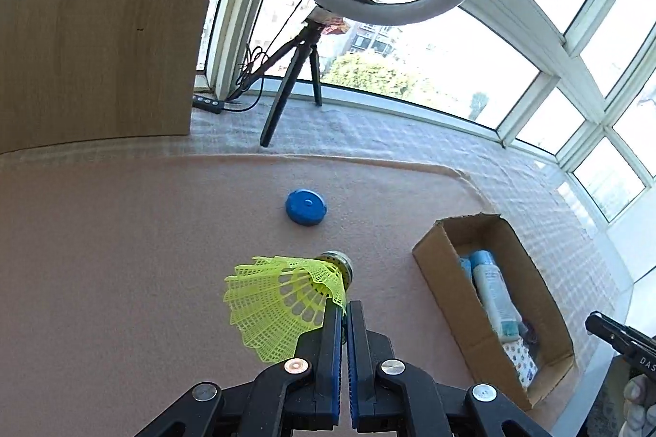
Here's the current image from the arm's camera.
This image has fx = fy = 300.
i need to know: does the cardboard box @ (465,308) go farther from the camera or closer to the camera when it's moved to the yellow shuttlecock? closer
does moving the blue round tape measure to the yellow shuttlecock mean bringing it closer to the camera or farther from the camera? closer
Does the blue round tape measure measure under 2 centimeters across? no
